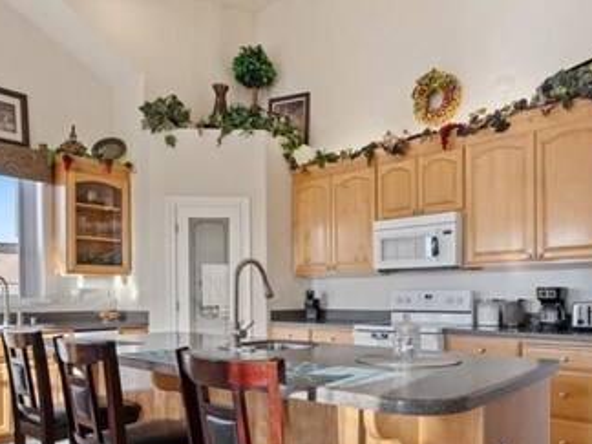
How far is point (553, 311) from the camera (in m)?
3.748
